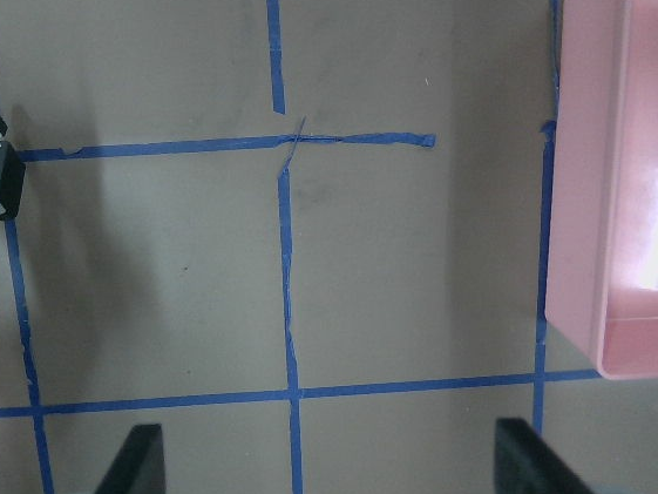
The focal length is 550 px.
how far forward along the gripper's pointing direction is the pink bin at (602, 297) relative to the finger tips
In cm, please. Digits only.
24.4

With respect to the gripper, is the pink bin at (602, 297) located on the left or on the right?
right

